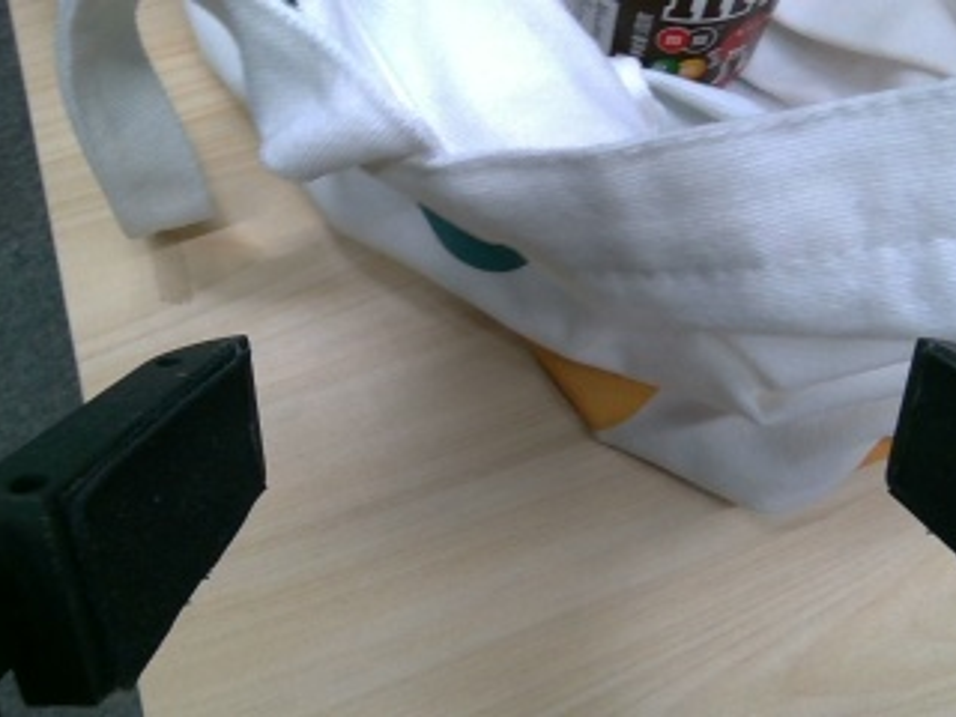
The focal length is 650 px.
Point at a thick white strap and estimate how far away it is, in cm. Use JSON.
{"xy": [126, 123], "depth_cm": 15.4}
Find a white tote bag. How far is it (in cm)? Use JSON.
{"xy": [724, 240], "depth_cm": 10.3}
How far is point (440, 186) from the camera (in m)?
0.107
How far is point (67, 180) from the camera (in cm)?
20.3
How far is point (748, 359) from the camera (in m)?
0.130
